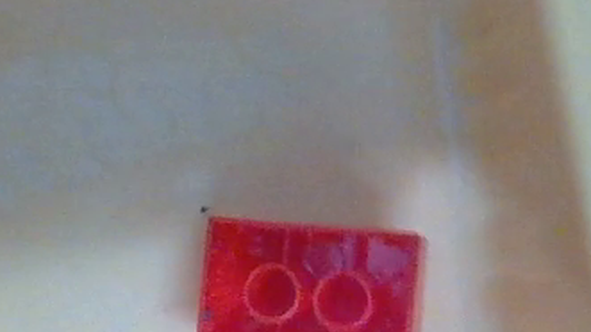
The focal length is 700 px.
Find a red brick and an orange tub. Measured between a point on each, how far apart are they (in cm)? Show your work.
Red brick: pixel (309, 297), depth ≈ 14.9 cm
Orange tub: pixel (554, 122), depth ≈ 14.6 cm
Gap across the image ≈ 6.3 cm
Depth gap = 14.9 − 14.6 = 0.3 cm
Straight-line distance = √(gap across the image² + depth gap²) = √(6.3² + 0.3²) = 6.3 cm
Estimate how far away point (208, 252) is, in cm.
15.1
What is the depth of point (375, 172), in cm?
17.6
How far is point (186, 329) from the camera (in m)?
0.166
